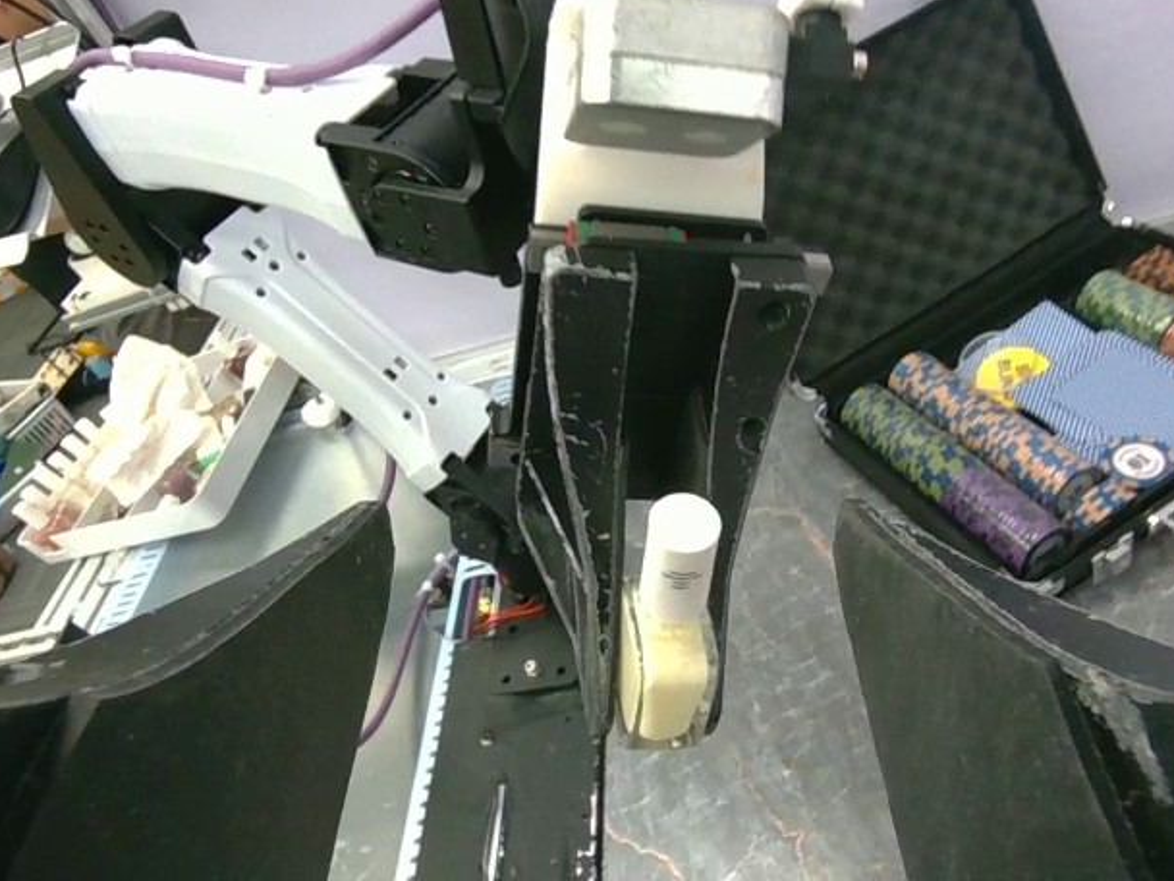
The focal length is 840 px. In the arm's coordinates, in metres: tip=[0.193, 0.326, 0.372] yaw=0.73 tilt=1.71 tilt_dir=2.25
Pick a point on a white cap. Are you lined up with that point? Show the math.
White cap: at (680, 538)
Going straight down, the gripper lands at: (705, 698)
Offset right in the picture ≈ 0.006 m (measured in the arm's xy plane; from this camera angle, the point appears left of the landing spot)
Offset up in the picture ≈ 0.015 m
Picture right, in the arm's axes = (cos(yaw), sin(yaw)) = (cos(0.73), sin(0.73)) = (0.745, 0.667)
Picture up, in the arm's axes = (-sin(yaw), cos(yaw)) = (-0.667, 0.745)
Move = offset right · picture right + offset up · picture up = 0.006 · (0.745, 0.667) + 0.015 · (-0.667, 0.745) = (-0.006, 0.015) m
New position = tip + move = (0.193, 0.326) + (-0.006, 0.015) = (0.187, 0.341) m
Distance to move = √((-0.006)² + 0.015²) = 0.016 m
Lined up (within 0.02 m)? 0.016 < 0.02, so yes
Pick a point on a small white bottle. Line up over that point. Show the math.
Small white bottle: at (665, 679)
Going straight down, the gripper lands at: (705, 698)
Offset right in the picture ≈ -0.008 m
Offset up in the picture ≈ 0.003 m
Picture right, in the arm's axes = (cos(yaw), sin(yaw)) = (cos(0.73), sin(0.73)) = (0.745, 0.667)
Picture up, in the arm's axes = (-sin(yaw), cos(yaw)) = (-0.667, 0.745)
Move = offset right · picture right + offset up · picture up = -0.008 · (0.745, 0.667) + 0.003 · (-0.667, 0.745) = (-0.008, -0.003) m
New position = tip + move = (0.193, 0.326) + (-0.008, -0.003) = (0.185, 0.323) m
Distance to move = √((-0.008)² + (-0.003)²) = 0.009 m
Lined up to begin with (within 0.02 m)? 0.009 < 0.02, so yes
